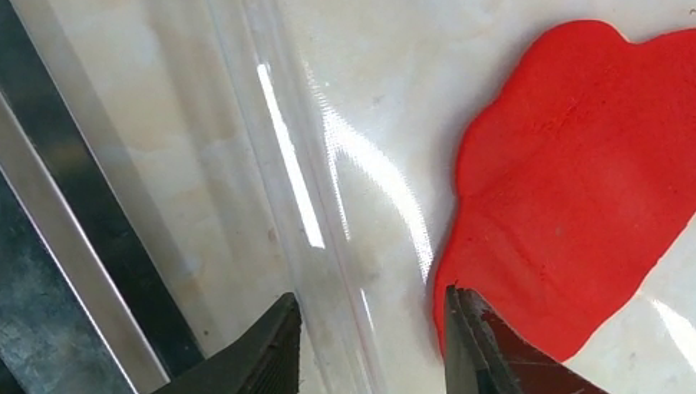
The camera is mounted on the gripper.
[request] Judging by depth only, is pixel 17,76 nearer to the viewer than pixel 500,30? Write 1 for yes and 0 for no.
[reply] 1
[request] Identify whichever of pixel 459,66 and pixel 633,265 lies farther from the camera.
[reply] pixel 633,265
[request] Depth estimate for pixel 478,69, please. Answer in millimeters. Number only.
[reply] 178
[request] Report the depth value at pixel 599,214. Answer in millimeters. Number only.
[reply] 195
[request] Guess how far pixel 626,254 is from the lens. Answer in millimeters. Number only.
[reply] 201
